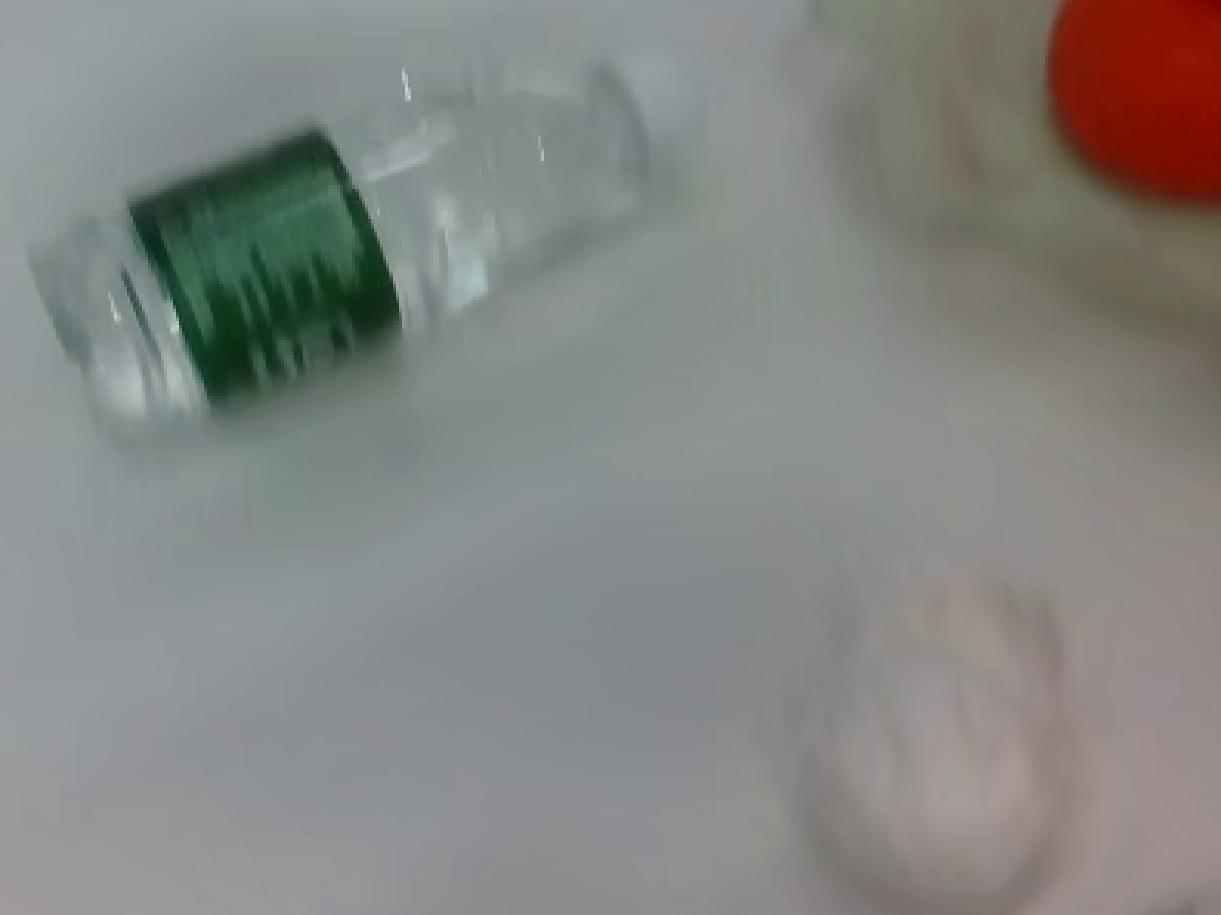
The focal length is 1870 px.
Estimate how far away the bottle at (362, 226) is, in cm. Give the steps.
Actual size: about 17.3 cm
Endpoints: (71, 358), (674, 85)
Size in pixels = sqrt((674 - 71)^2 + (358 - 85)^2) = 662 px
Depth = focal length * actual size / size in pixels = 1870 * 17.3 / 662 = 48.9 cm
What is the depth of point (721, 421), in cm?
45.6
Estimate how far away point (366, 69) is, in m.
0.60
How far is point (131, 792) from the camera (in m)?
0.41
